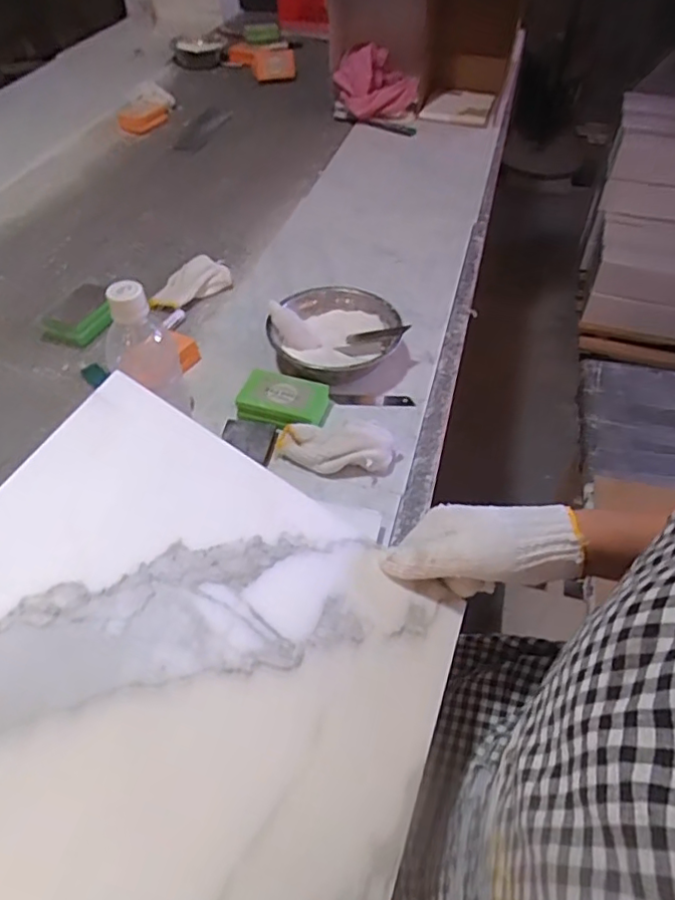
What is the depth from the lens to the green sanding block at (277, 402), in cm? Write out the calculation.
Opposite edges: (239, 392), (328, 413)
Actual span across the view ≈ 10.4 cm
Span in the image = √((328 - 239)² + (413 - 392)²) = 91 px
Focal length ≈ 600 px
Depth = focal length × actual span / span in the image = 600 × 10.4 / 91 = 68.6 cm
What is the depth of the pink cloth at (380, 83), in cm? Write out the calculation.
Opposite edges: (333, 81), (419, 82)
Actual span across the view ≈ 17.9 cm
Span in the image = √((419 - 333)² + (82 - 81)²) = 86 px
Depth = focal length × actual span / span in the image = 600 × 17.9 / 86 = 124.9 cm
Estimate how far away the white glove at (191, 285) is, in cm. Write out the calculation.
Opposite edges: (149, 303), (229, 269)
Actual span across the view ≈ 12.6 cm
Span in the image = √((229 - 149)² + (303 - 269)²) = 87 px
Depth = focal length × actual span / span in the image = 600 × 12.6 / 87 = 86.9 cm
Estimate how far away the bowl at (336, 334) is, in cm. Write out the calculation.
Opposite edges: (265, 327), (407, 327)
Actual span across the view ≈ 17.7 cm
Span in the image = 407 - 265 = 142 px
Depth = focal length × actual span / span in the image = 600 × 17.7 / 142 = 74.8 cm
